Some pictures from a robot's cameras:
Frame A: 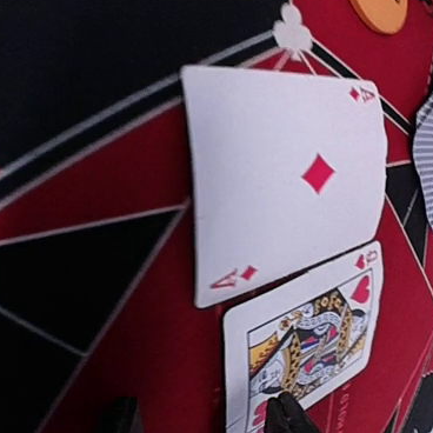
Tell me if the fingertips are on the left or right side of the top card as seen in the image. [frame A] left
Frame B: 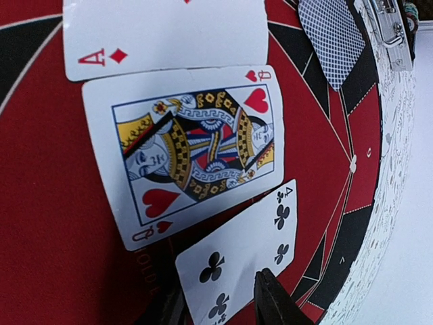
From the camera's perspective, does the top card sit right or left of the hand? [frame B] left
